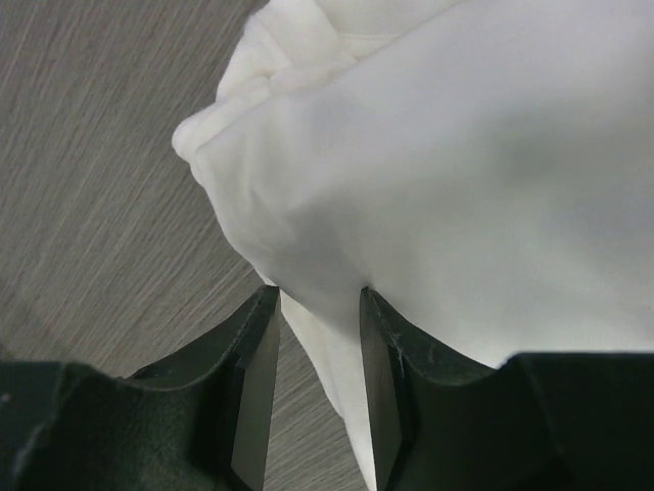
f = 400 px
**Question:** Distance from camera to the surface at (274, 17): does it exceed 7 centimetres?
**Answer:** yep

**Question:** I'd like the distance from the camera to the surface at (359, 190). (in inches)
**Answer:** roughly 5.7 inches

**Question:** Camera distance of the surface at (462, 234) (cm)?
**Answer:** roughly 14.9 centimetres

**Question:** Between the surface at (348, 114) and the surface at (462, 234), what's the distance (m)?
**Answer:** roughly 0.060 metres

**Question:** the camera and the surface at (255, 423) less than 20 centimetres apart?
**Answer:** yep

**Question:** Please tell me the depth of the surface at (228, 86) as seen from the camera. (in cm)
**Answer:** roughly 15.2 centimetres

